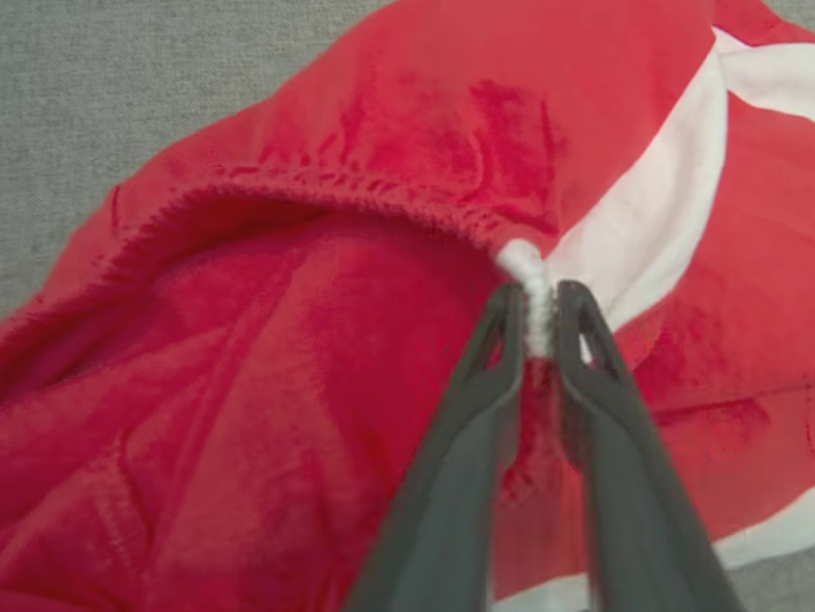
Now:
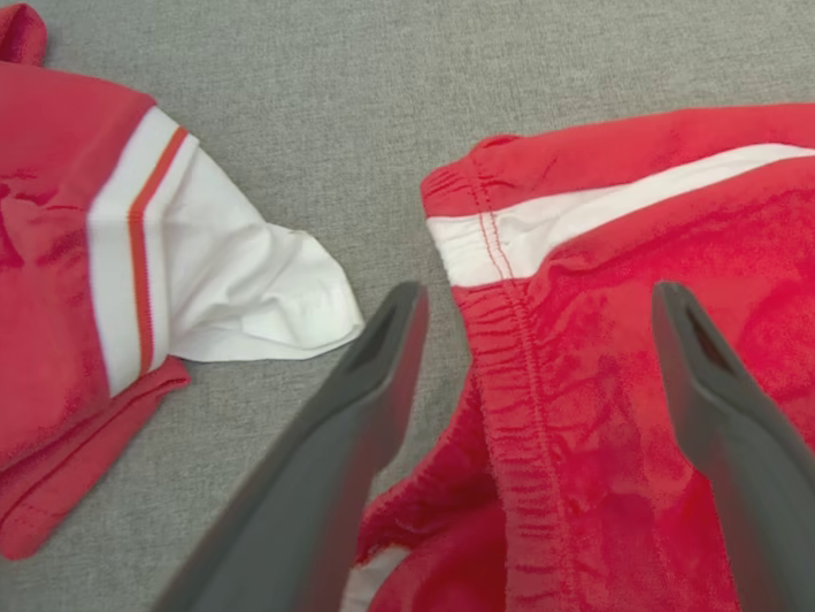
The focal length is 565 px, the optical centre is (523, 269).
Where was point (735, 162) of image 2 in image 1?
moved
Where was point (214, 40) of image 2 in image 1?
out of view
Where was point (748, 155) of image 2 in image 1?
moved
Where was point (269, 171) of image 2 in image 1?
out of view
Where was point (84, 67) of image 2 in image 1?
out of view
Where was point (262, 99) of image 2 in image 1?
out of view
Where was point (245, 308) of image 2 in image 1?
out of view
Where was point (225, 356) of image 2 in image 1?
out of view
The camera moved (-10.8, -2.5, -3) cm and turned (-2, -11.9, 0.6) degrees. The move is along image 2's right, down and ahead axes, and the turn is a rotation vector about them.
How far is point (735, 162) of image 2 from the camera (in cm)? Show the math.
Match in image 1: it moved, so can't triangulate
Depth ≈ 16.9 cm
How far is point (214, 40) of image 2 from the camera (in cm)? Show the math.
Match in image 1: out of view, so can't triangulate
Depth ≈ 24.1 cm
